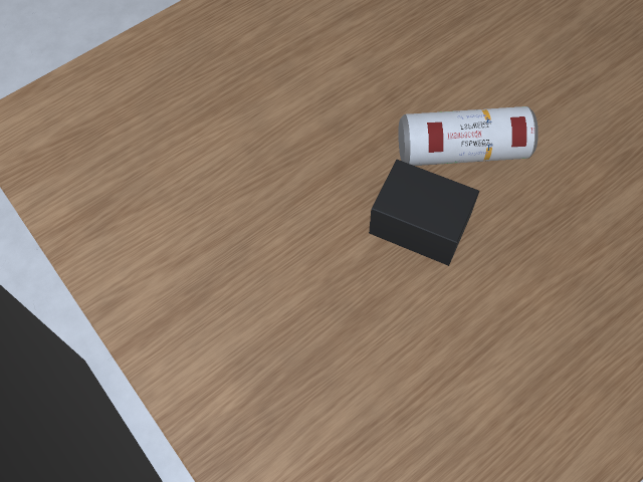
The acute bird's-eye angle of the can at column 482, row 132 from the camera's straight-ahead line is 88°.
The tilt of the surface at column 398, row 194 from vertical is 90°.
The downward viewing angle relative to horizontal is 63°.
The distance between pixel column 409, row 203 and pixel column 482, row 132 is 4 inches.
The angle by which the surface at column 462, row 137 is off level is 35°.
